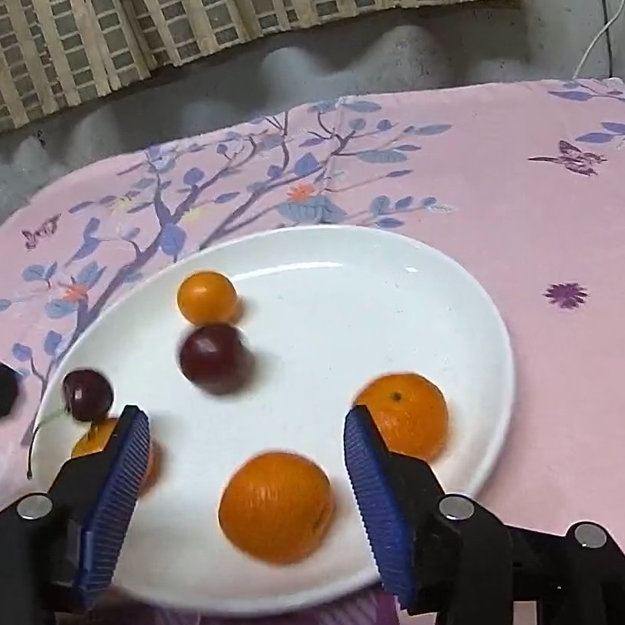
**Question:** If this photo were printed and then turned round through a half circle, which side would the dark brown round fruit at column 213, row 357 be on, right or left?
**Answer:** right

**Question:** Which way should the gripper drift, left or right, to steer clear of the dark brown round fruit at column 213, row 357?
**Answer:** right

